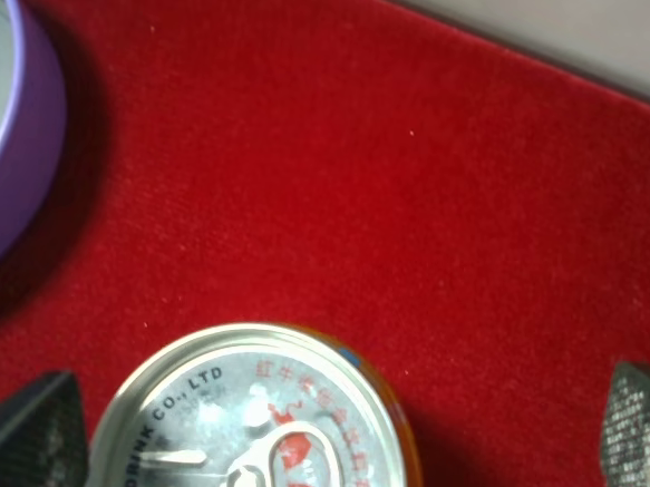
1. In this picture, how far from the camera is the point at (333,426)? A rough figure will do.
13 cm
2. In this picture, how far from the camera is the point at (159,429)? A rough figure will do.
13 cm
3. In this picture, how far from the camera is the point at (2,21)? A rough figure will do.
26 cm
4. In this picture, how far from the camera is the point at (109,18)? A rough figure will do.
26 cm
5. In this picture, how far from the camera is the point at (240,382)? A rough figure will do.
13 cm
